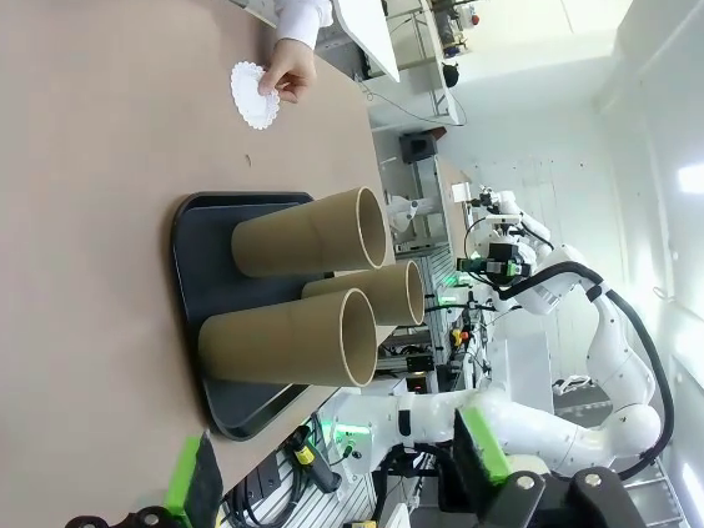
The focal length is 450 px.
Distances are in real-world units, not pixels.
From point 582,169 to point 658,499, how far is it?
2.77 m

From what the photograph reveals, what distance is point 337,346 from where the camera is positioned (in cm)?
35.4

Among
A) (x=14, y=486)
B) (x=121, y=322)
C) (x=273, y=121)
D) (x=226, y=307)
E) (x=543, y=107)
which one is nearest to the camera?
(x=14, y=486)

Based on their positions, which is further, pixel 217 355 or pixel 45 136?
pixel 217 355

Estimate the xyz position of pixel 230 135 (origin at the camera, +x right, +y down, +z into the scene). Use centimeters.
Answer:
(-14.6, -15.5, 51.8)

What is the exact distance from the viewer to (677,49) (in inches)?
63.89

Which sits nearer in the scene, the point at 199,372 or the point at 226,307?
the point at 199,372

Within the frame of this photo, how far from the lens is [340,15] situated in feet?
3.28

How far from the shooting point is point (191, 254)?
1.409 ft

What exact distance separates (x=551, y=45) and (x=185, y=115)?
3427mm

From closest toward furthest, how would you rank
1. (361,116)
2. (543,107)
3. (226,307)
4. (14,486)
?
(14,486)
(226,307)
(361,116)
(543,107)

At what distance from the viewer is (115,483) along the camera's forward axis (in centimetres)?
30.0

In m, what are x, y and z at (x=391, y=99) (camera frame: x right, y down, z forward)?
(0.326, -1.344, 3.524)

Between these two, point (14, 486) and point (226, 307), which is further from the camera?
point (226, 307)

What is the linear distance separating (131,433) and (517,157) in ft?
12.49

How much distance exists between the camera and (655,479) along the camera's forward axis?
2.68 metres

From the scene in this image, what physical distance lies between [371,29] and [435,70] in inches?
95.09

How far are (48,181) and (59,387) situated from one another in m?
0.15

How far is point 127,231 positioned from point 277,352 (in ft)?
0.55

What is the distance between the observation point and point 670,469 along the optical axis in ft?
8.51

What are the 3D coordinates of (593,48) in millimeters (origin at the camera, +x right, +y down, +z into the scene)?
(1796, -1588, 2752)

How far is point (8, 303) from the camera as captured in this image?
240 mm

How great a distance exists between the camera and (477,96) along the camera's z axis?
11.508 feet
